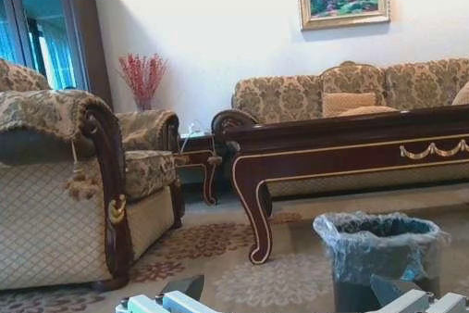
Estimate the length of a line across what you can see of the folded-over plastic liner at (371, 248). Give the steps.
Real size ≈ 21.4 cm
Edges: (328, 250), (443, 246)
Size in pixels = √((443 − 328)² + (250 − 246)²) = 115 px
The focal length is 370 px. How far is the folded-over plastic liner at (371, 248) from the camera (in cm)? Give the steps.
Depth = focal length × real size ÷ size in pixels = 370 × 21.4 ÷ 115 = 68.9 cm
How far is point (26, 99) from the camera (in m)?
1.01
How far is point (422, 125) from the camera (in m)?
1.29
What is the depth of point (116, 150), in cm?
128.5
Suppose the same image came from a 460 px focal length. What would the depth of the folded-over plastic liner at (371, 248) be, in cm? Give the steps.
Depth = focal length × real size ÷ size in pixels = 460 × 21.4 ÷ 115 = 85.6 cm
